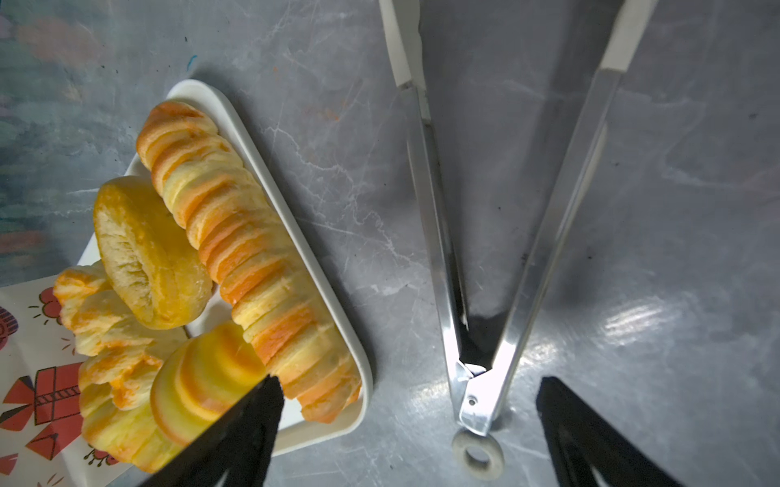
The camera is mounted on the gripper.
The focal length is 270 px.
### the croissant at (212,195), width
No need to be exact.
46 mm

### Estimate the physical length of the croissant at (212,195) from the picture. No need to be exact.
197 mm

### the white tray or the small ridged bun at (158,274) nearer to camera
The small ridged bun

